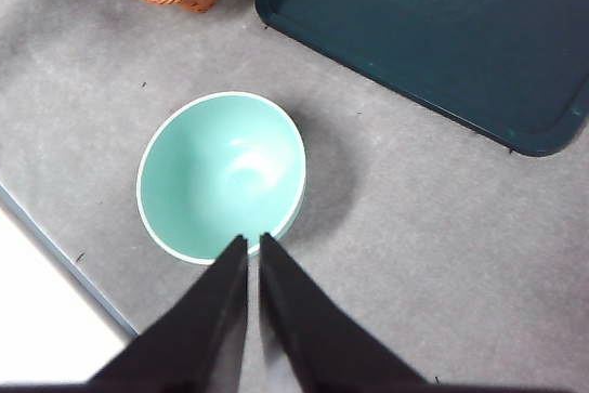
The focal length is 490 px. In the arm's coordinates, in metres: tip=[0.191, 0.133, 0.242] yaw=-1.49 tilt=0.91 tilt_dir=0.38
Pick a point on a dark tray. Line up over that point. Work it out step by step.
Dark tray: at (457, 7)
Going straight down, the gripper lands at: (372, 335)
Gap right in the picture ≈ 0.089 m
Gap up in the picture ≈ 0.228 m
Picture right, in the arm's axes = (cos(yaw), sin(yaw)) = (cos(-1.49), sin(-1.49)) = (0.081, -0.997)
Picture up, in the arm's axes = (-sin(yaw), cos(yaw)) = (0.997, 0.081)
Move = gap right * picture right + gap up * picture up = 0.089 * (0.081, -0.997) + 0.228 * (0.997, 0.081) = (0.235, -0.070) m
New position = tip + move = (0.191, 0.133) + (0.235, -0.070) = (0.426, 0.063) m
Length of the move = sqrt(0.235^2 + (-0.070)^2) = 0.245 m
Lined up before moving (within 0.02 m)? 0.245 >= 0.02, so no
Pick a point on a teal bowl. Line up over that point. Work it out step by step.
Teal bowl: at (222, 169)
Going straight down, the gripper lands at: (372, 335)
Gap right in the picture ≈ -0.101 m
Gap up in the picture ≈ 0.121 m
Picture right, in the arm's axes = (cos(yaw), sin(yaw)) = (cos(-1.49), sin(-1.49)) = (0.081, -0.997)
Picture up, in the arm's axes = (-sin(yaw), cos(yaw)) = (0.997, 0.081)
Move = gap right * picture right + gap up * picture up = -0.101 * (0.081, -0.997) + 0.121 * (0.997, 0.081) = (0.112, 0.110) m
New position = tip + move = (0.191, 0.133) + (0.112, 0.110) = (0.303, 0.243) m
Length of the move = sqrt(0.112^2 + 0.110^2) = 0.157 m
Lined up before moving (within 0.02 m)? 0.157 >= 0.02, so no
